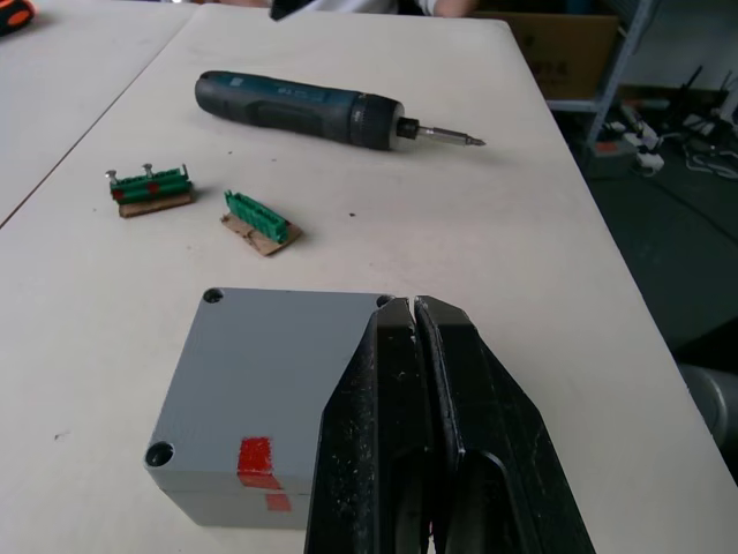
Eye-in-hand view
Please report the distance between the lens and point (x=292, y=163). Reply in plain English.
Roughly 33.9 centimeters from the viewpoint.
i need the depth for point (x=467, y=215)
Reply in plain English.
Estimated at 30.3 centimeters.
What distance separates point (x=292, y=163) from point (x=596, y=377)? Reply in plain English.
My estimate is 24.6 centimeters.
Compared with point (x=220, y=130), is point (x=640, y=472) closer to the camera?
Yes
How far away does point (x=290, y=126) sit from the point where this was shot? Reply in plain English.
It's about 35.9 centimeters away.
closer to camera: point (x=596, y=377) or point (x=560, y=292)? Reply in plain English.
Point (x=596, y=377), by the look of it.
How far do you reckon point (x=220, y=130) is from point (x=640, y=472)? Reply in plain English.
~36.0 centimeters
